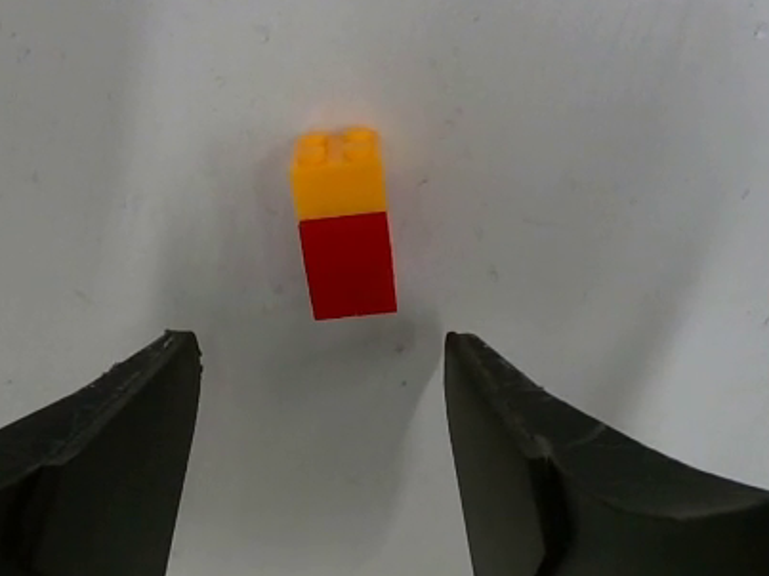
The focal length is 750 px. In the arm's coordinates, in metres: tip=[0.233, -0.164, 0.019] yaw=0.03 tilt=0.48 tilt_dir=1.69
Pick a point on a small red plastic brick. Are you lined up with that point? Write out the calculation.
Small red plastic brick: pixel (346, 248)
Spot straight below the gripper: (319, 327)
Offset right in the picture ≈ 0.007 m
Offset up in the picture ≈ 0.024 m
Picture right, in the arm's axes = (cos(yaw), sin(yaw)) = (cos(0.03), sin(0.03)) = (1.000, 0.030)
Picture up, in the arm's axes = (-sin(yaw), cos(yaw)) = (-0.030, 1.000)
Move = offset right × picture right + offset up × picture up = 0.007 × (1.000, 0.030) + 0.024 × (-0.030, 1.000) = (0.006, 0.024) m
New position = tip + move = (0.233, -0.164) + (0.006, 0.024) = (0.239, -0.140) m
Length of the move = √(0.006² + 0.024²) = 0.025 m
Lined up (within 0.02 m)? 0.025 ≥ 0.02, so no
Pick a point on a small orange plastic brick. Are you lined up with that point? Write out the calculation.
Small orange plastic brick: pixel (336, 166)
Spot straight below the gripper: (319, 327)
Offset right in the picture ≈ 0.005 m
Offset up in the picture ≈ 0.039 m
Picture right, in the arm's axes = (cos(yaw), sin(yaw)) = (cos(0.03), sin(0.03)) = (1.000, 0.030)
Picture up, in the arm's axes = (-sin(yaw), cos(yaw)) = (-0.030, 1.000)
Move = offset right × picture right + offset up × picture up = 0.005 × (1.000, 0.030) + 0.039 × (-0.030, 1.000) = (0.004, 0.039) m
New position = tip + move = (0.233, -0.164) + (0.004, 0.039) = (0.237, -0.125) m
Length of the move = √(0.004² + 0.039²) = 0.039 m
Lined up (within 0.02 m)? 0.039 ≥ 0.02, so no
